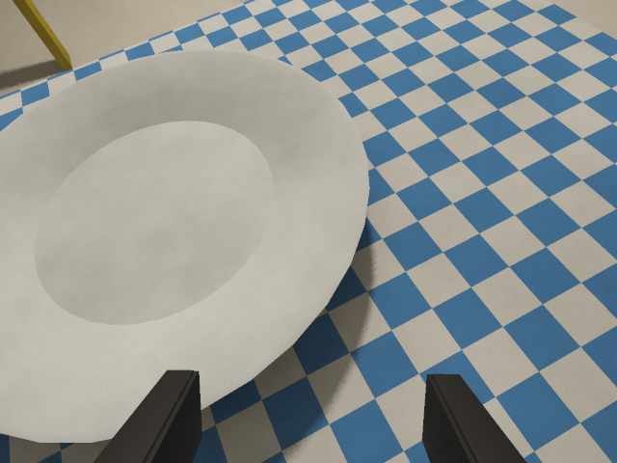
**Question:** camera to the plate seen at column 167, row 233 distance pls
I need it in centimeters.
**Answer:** about 19.7 cm

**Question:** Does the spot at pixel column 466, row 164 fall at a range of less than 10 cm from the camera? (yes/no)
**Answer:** no

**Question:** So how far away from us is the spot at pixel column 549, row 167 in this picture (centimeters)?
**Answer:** about 19.5 cm

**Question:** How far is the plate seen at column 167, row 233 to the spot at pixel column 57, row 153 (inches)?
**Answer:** about 3.7 in

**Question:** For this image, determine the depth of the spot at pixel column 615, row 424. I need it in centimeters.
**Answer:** about 13.6 cm

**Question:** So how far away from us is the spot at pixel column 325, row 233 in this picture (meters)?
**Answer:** about 0.173 m

